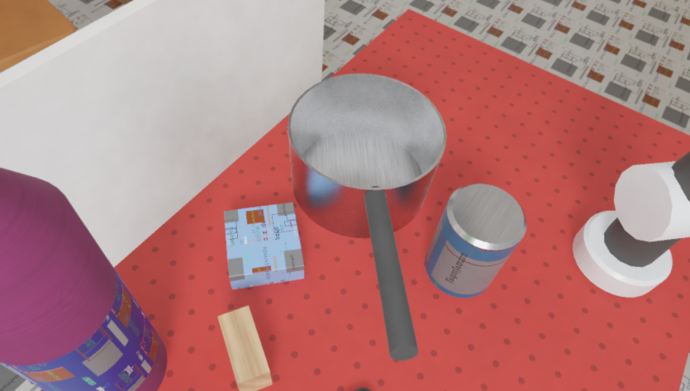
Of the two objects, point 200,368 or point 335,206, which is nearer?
point 200,368

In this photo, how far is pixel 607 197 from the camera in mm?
611

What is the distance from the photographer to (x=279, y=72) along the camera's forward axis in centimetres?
93.1

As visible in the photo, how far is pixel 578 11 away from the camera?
2411 mm

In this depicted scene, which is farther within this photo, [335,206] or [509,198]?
[335,206]

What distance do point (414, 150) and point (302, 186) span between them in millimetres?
166

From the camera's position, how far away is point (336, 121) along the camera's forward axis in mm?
621

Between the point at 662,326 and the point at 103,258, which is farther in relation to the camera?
the point at 662,326

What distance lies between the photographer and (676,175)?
427 millimetres

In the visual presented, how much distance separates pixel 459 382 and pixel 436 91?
1.335ft

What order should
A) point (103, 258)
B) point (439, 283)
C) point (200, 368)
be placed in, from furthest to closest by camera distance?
point (439, 283)
point (200, 368)
point (103, 258)

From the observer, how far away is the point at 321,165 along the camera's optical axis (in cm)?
60.4

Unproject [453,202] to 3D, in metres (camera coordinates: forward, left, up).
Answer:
(0.452, -0.100, -0.007)

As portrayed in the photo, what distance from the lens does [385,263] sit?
1.342 ft

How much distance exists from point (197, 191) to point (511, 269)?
23.19 inches

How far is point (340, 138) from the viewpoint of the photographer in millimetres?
633

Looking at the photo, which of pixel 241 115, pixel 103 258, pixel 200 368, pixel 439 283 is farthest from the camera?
pixel 241 115

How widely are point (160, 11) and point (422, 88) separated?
366mm

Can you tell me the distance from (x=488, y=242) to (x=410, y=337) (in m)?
0.122

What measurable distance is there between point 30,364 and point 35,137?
0.355m

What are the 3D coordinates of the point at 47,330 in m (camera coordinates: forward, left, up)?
(0.278, 0.169, -0.077)

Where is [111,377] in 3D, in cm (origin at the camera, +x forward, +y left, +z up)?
(36.2, 17.3, -13.5)

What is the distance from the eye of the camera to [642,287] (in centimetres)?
50.6
